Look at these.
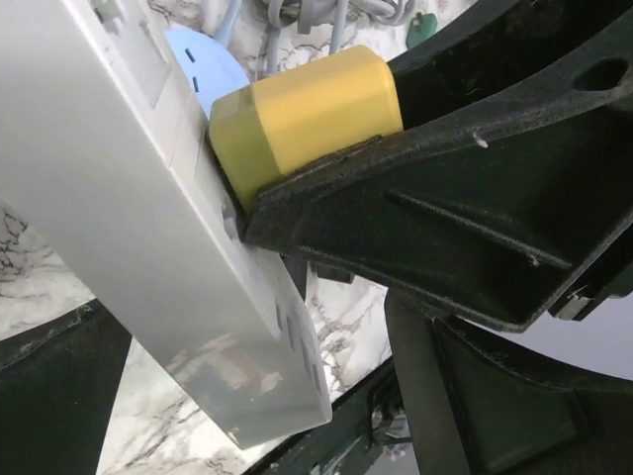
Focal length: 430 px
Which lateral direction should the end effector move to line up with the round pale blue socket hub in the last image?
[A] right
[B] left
B

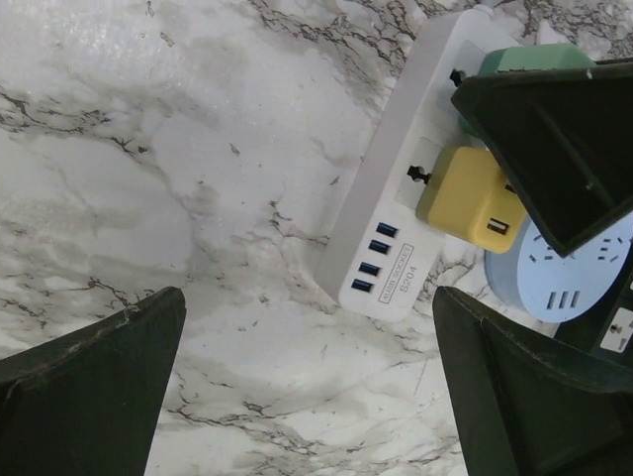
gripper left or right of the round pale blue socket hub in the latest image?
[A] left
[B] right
A

